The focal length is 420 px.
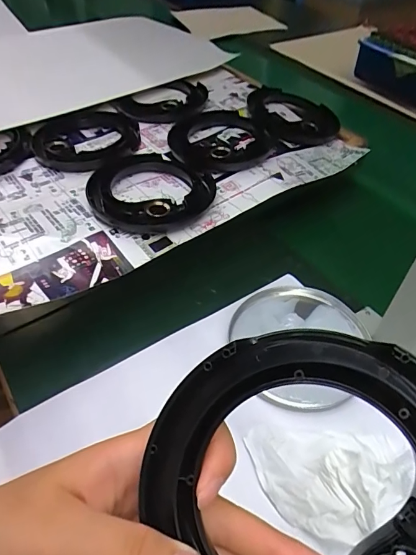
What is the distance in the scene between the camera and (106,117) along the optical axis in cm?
56.1

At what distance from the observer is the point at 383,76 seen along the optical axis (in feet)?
2.575

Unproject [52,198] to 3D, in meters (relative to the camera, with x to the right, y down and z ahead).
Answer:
(-0.168, -0.085, 0.450)

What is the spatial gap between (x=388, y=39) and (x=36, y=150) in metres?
0.656

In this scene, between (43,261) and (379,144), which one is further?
(379,144)

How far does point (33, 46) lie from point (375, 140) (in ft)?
2.059

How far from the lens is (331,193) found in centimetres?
57.0

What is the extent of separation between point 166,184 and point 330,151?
231 mm

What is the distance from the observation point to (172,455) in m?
0.167

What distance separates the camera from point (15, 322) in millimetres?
394

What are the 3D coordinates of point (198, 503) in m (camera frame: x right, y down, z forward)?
(-0.003, 0.087, 0.160)

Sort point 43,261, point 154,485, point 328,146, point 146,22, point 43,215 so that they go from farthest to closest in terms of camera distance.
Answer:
point 146,22 > point 328,146 > point 43,215 > point 43,261 > point 154,485

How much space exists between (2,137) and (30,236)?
20.0cm

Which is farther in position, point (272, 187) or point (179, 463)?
point (272, 187)

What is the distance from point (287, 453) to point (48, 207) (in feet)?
1.087

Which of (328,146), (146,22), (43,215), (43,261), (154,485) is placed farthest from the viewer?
(146,22)

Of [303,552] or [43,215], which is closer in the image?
[303,552]

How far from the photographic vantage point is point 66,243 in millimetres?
395

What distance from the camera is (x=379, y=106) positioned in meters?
0.744

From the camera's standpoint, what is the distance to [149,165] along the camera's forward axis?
1.560ft

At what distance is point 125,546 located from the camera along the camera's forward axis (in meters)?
0.152

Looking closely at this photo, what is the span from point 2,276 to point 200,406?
268 mm

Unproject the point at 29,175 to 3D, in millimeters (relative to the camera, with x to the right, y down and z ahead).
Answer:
(-205, -117, 478)
